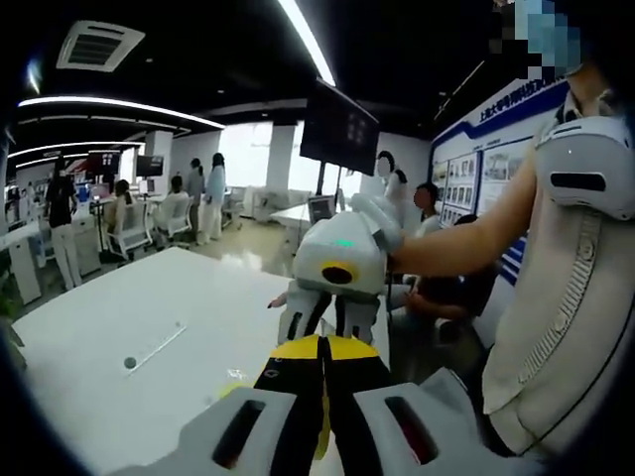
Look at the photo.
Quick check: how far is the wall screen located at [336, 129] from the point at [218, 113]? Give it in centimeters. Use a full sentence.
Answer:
The direct distance between the wall screen located at [336, 129] and the point at [218, 113] works out to 472 centimeters.
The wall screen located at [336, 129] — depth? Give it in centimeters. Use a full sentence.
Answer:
Relative to the camera, the wall screen located at [336, 129] sits at a depth of 85 centimeters.
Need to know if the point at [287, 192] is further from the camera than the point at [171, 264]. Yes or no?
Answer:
yes
